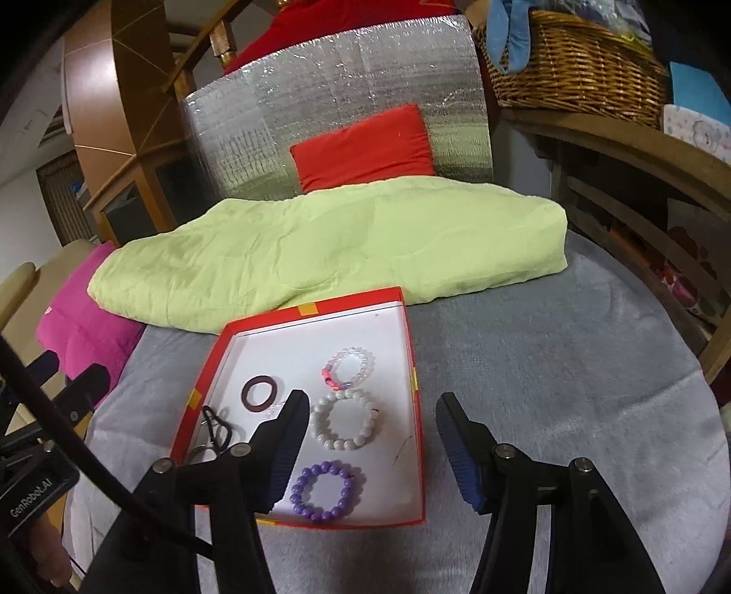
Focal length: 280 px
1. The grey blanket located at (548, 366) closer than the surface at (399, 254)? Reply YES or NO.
YES
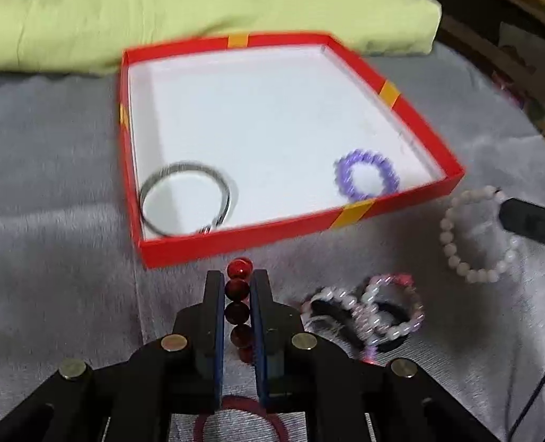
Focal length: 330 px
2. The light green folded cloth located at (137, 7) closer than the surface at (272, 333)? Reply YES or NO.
NO
